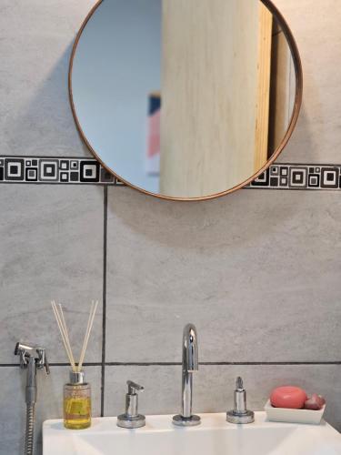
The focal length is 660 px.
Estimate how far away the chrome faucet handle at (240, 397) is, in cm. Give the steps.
Endpoints: (239, 376), (239, 424)
Actual size: about 11.1 cm
Size in pixels = 424 - 376 = 48 px
Distance from the camera = focal length * actual size / size in pixels = 660 * 11.1 / 48 = 152.6 cm
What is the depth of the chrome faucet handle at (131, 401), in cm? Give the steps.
Endpoints: (133, 381), (128, 428)
Actual size: about 10.7 cm
Size in pixels = sqrt((133 - 128)^2 + (428 - 381)^2) = 47 px
Distance from the camera = focal length * actual size / size in pixels = 660 * 10.7 / 47 = 150.3 cm
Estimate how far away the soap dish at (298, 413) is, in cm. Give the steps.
Endpoints: (264, 410), (323, 415)
Actual size: about 13.4 cm
Size in pixels = sqrt((323 - 264)^2 + (415 - 410)^2) = 59 px
Distance from the camera = focal length * actual size / size in pixels = 660 * 13.4 / 59 = 149.9 cm
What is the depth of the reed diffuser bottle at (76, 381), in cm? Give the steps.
Endpoints: (91, 305), (90, 426)
Actual size: about 26.5 cm
Size in pixels = sqrt((91 - 90)^2 + (426 - 305)^2) = 121 px
Distance from the camera = focal length * actual size / size in pixels = 660 * 26.5 / 121 = 144.5 cm
